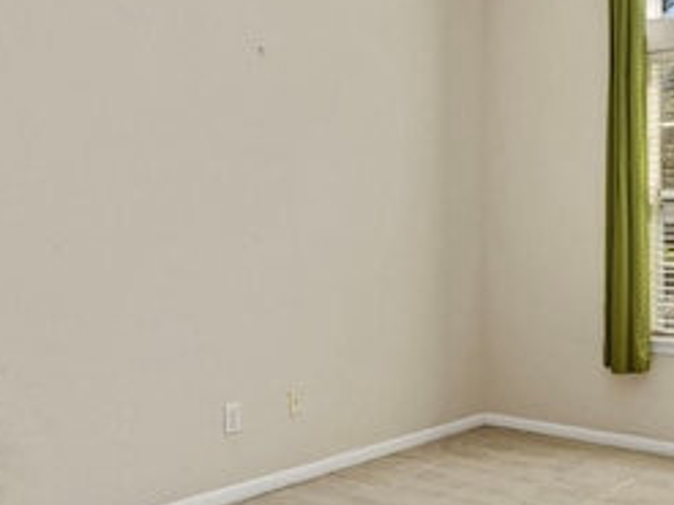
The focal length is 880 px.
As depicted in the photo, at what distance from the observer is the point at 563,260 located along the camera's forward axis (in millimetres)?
4846

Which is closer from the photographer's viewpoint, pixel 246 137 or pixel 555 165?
pixel 246 137

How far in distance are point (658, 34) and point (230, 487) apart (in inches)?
121

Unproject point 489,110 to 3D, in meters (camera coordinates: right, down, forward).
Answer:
(0.93, -0.85, 5.20)

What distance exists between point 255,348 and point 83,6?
1586 millimetres

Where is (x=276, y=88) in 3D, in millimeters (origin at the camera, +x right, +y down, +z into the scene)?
(-257, -756, 4129)

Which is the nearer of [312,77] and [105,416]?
[105,416]

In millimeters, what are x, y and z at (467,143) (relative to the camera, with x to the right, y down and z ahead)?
(790, -647, 5151)

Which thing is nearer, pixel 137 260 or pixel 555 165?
pixel 137 260

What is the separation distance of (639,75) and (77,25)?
2685mm

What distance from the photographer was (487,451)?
4.63 metres

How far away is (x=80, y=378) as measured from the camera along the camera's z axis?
136 inches

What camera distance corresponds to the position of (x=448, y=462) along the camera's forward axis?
14.6ft

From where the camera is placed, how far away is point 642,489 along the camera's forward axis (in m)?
3.83

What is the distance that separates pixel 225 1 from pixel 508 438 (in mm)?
2769

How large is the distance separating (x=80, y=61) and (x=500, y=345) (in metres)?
2.89

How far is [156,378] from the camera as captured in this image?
3.69 m

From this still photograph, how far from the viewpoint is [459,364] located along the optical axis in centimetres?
514

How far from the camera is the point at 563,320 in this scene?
4.86 meters

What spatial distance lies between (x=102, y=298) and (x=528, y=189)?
8.33ft

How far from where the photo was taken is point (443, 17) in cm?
500
